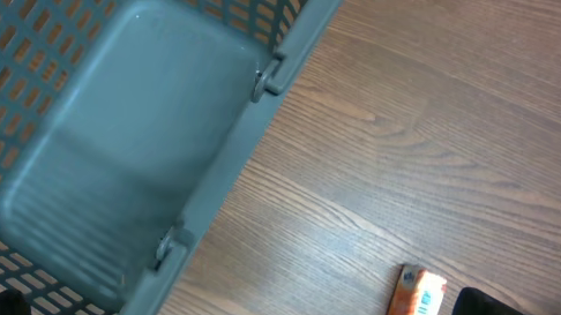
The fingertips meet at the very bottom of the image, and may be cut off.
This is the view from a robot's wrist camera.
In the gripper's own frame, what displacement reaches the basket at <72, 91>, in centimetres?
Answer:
left by 19.9 centimetres, then down by 3.6 centimetres, then forward by 40.0 centimetres
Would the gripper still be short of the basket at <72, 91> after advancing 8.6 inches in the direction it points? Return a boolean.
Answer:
true
